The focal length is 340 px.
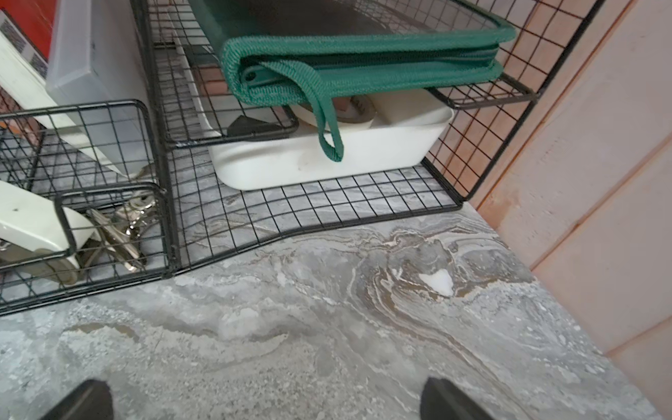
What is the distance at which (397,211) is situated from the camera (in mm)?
285

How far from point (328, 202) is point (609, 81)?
0.650ft

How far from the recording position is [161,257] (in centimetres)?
20.3

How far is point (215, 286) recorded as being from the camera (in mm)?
202

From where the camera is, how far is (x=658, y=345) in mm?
252

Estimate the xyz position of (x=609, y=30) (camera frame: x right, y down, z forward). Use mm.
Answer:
(172, -109, 255)

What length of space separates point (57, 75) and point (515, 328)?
0.299m

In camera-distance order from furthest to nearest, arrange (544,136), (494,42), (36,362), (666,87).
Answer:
(544,136), (666,87), (494,42), (36,362)

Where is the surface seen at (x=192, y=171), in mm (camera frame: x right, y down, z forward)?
(-118, -29, 260)

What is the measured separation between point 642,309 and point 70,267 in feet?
1.138

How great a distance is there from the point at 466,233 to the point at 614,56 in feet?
0.455

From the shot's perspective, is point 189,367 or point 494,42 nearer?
point 189,367

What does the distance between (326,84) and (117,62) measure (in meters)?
0.129

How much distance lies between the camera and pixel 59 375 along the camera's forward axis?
0.489ft

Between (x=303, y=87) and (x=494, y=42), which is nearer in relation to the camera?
(x=303, y=87)

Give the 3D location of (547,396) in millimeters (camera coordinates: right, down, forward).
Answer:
(112, 95, 213)

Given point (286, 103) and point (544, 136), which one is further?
point (544, 136)

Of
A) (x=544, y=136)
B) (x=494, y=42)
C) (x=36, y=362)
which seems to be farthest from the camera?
(x=544, y=136)

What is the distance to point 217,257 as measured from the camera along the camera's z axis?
0.704 ft

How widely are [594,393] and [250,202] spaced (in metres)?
0.234

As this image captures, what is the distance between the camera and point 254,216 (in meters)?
0.246

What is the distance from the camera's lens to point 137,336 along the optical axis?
171mm

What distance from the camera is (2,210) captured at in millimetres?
147
